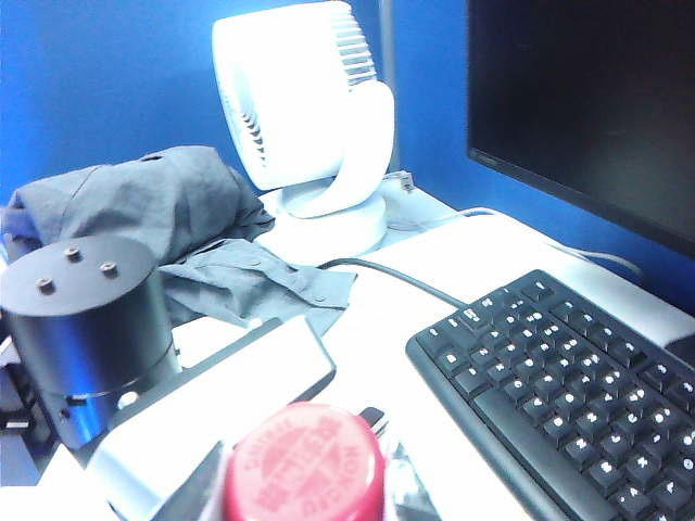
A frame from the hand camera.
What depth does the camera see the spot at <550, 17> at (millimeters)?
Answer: 301
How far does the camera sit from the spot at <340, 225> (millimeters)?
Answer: 580
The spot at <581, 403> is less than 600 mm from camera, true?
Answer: yes
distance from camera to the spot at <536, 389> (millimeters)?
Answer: 334
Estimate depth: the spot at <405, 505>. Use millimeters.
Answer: 80
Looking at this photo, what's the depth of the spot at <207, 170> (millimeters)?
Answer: 516
